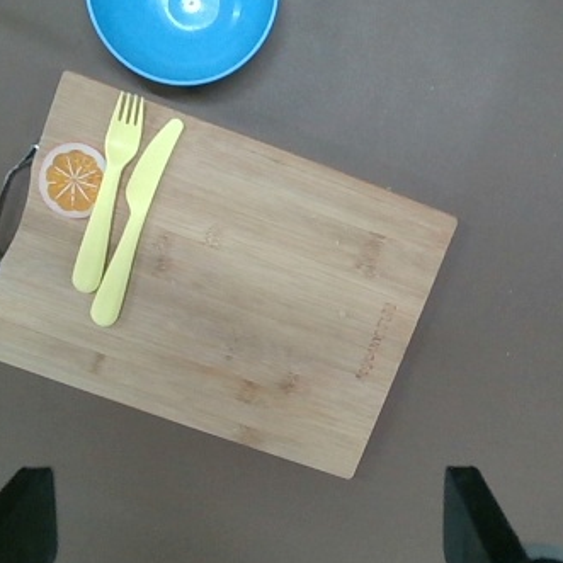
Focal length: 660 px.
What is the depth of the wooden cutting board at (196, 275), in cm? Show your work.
True size ≈ 32.3 cm
Edges: (25, 212), (403, 352)
Apparent size = √((403 - 25)² + (352 - 212)²) = 403 px
Depth = focal length · true size / apparent size = 660 · 32.3 / 403 = 52.9 cm
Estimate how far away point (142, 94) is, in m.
0.519
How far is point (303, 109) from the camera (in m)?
0.526
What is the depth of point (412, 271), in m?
0.534
